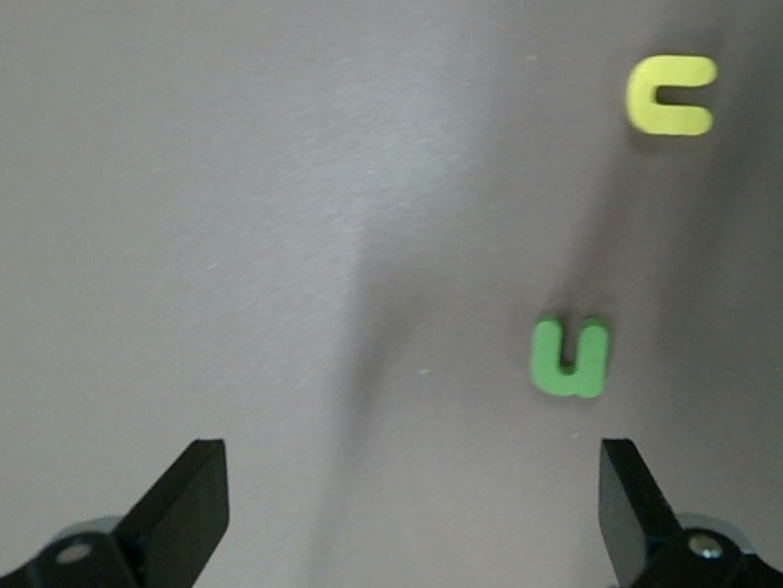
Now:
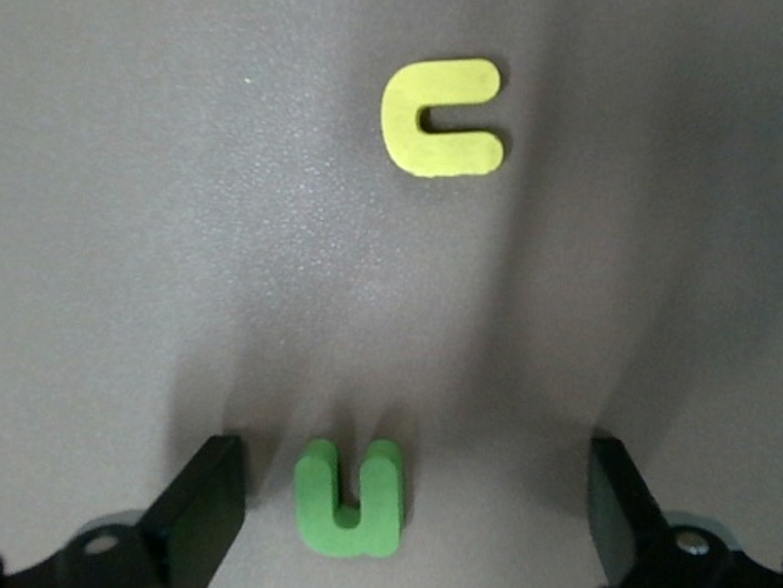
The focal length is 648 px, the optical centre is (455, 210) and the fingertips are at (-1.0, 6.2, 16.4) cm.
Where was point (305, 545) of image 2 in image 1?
[536, 383]
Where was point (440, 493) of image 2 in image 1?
[634, 359]
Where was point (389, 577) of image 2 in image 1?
[587, 416]
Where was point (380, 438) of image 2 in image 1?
[594, 316]
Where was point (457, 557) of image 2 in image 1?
[640, 405]
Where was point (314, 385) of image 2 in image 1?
[547, 275]
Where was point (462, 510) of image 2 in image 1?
[647, 372]
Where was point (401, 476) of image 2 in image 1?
[609, 341]
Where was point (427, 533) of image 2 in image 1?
[619, 386]
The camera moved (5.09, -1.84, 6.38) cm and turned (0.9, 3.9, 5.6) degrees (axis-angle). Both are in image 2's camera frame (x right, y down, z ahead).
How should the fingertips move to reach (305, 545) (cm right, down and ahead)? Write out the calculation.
Same point in image 1: (536, 383)
Lens distortion: small
With the camera's turn undone = (536, 383) rotated by (-0.9, -3.9, -5.6) degrees = (509, 386)
Shift in x = 509 − 305 = 204 px
Pixels from centre = 509 − 455 = 54 px
Depth = (focal length × move right − pixels from centre × move ahead) / shift = (648 × 5.09 − 54 × 6.38) / 204 = (3298.32 − 344.52) / 204 = 2953.8 / 204 = 14.5 cm
Right of the camera = (x − centre x) × depth / focal length = (305 − 455) × 14.5 / 648 = -3.4 cm
Down from the camera = (y − centre y) × depth / focal length = (545 − 210) × 14.5 / 648 = 7.5 cm
From the fingertips = (right, down, depth) − fingertips = (-3.4, 7.5, 14.5) − (-1.0, 6.2, 16.4) = (-2.4, 1.3, -1.9) cm
Between the fingers? maybe
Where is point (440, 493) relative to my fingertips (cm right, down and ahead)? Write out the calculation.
Same point in image 1: (634, 359)
Lens distortion: small
With the camera's turn undone = (634, 359) rotated by (-0.9, -3.9, -5.6) degrees = (602, 351)
Shift in x = 602 − 440 = 162 px
Pixels from centre = 602 − 455 = 147 px
Depth = (focal length × move right − pixels from centre × move ahead) / shift = (648 × 5.09 − 147 × 6.38) / 162 = (3298.32 − 937.86) / 162 = 2360.46 / 162 = 14.6 cm
Right of the camera = (x − centre x) × depth / focal length = (440 − 455) × 14.6 / 648 = -0.3 cm
Down from the camera = (y − centre y) × depth / focal length = (493 − 210) × 14.6 / 648 = 6.4 cm
From the fingertips = (right, down, depth) − fingertips = (-0.3, 6.4, 14.6) − (-1.0, 6.2, 16.4) = (0.7, 0.2, -1.8) cm
Between the fingers? yes
